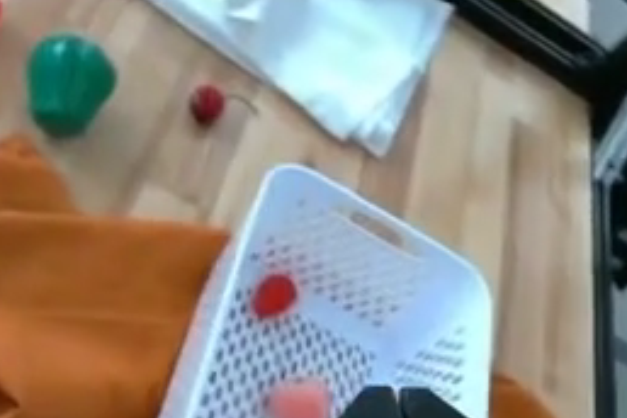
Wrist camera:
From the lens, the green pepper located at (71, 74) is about 17.1 inches away.
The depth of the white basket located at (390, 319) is 19.3 inches.
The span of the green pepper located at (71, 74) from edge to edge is 1.9 inches.
